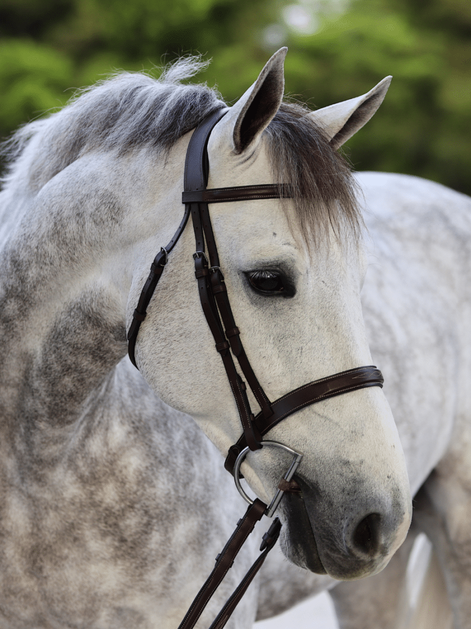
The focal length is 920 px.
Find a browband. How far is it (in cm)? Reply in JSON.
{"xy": [236, 194], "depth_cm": 109.0}
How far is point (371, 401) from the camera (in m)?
1.060
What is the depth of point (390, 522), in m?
1.052
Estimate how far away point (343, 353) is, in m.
1.059
